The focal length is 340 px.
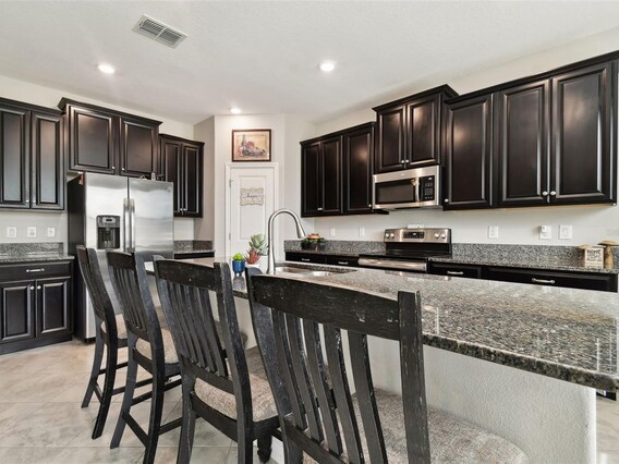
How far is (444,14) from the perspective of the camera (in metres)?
2.56

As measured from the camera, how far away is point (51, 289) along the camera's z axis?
327 centimetres

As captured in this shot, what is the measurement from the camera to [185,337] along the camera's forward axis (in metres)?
1.20

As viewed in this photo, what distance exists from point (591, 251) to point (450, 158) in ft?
4.44

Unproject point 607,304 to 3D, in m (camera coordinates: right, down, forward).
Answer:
(0.99, 0.24, 1.16)

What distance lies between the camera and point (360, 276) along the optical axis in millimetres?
1828

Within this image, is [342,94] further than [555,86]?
Yes

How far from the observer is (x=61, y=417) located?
2.02 metres

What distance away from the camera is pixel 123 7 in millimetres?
2394

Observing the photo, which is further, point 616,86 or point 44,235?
point 44,235

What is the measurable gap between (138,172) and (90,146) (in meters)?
0.59

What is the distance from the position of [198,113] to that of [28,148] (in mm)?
2040

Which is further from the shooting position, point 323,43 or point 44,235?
point 44,235

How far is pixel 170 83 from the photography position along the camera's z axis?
3.66 meters

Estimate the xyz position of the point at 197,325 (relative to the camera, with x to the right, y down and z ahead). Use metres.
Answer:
(-0.38, 0.31, 1.12)

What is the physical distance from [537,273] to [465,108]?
5.39 feet

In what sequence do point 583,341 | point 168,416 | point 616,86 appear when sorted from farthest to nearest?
1. point 616,86
2. point 168,416
3. point 583,341

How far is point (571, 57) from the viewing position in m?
2.99

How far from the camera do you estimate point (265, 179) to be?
15.5 feet

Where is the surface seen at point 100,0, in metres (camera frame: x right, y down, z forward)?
(-1.48, -1.64, 2.32)

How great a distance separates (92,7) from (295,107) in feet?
8.26

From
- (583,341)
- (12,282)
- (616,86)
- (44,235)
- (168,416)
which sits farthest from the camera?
(44,235)

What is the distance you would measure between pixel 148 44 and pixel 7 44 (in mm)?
1239
